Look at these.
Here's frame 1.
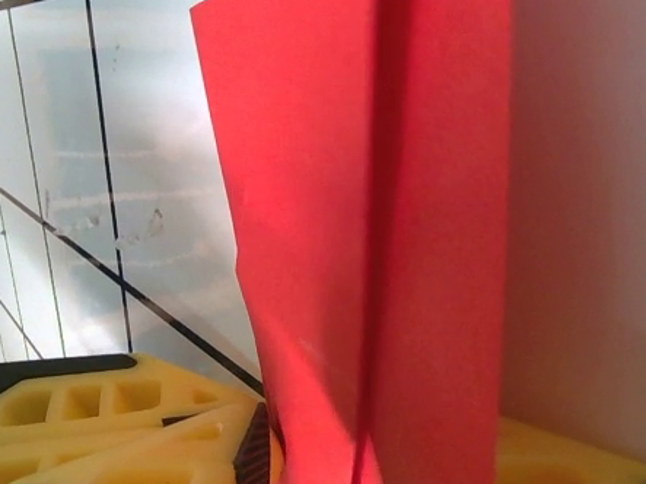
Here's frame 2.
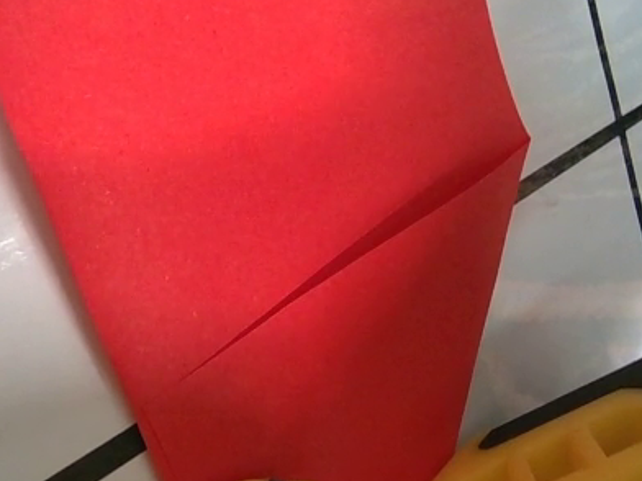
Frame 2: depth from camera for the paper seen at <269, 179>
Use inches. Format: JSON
{"result_in": 3.9}
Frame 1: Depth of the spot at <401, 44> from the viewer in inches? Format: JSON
{"result_in": 2.5}
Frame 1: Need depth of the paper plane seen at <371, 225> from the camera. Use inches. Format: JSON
{"result_in": 3.0}
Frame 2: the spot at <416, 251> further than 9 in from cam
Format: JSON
{"result": false}
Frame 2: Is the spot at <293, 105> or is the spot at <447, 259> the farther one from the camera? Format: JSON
{"result": "spot at <447, 259>"}
